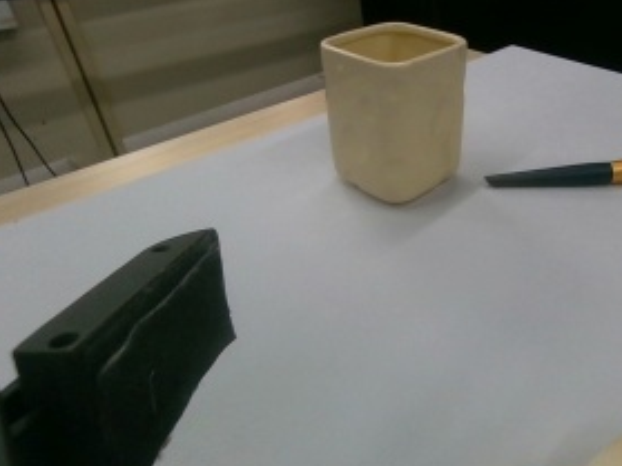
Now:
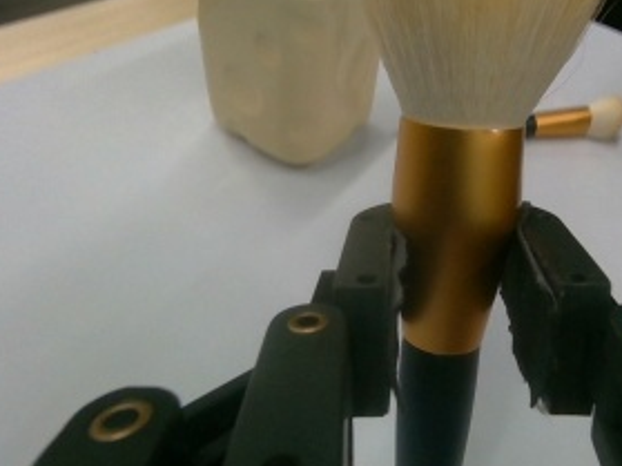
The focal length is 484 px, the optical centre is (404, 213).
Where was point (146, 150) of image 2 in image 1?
[286, 195]
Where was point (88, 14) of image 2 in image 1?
[259, 116]
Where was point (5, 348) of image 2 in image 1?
hidden
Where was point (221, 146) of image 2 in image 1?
[340, 192]
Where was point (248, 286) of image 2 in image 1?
[347, 284]
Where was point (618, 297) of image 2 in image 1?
out of view
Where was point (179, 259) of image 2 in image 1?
[299, 264]
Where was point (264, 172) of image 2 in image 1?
[369, 209]
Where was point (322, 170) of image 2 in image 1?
[415, 208]
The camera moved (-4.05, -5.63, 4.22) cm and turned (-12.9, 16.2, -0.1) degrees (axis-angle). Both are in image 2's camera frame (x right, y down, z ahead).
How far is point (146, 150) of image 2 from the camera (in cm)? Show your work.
Match in image 1: (286, 195)
Lens distortion: small
Without the rotation = (286, 195) rotated by (12.9, -16.2, 0.1) degrees = (117, 73)
Shift in y = 73 - 150 = -77 px
Pixels from centre = 73 - 213 = -140 px
Depth = (focal length * move down - pixels from centre * move ahead) / shift = (484 * (-5.63) - (-140) * 4.22) / (-77) = (-2724.92 - (-590.8)) / (-77) = -2134.12 / (-77) = 27.7 cm
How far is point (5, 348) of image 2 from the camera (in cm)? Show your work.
Match in image 1: hidden, so can't triangulate
Depth ~ 19.2 cm
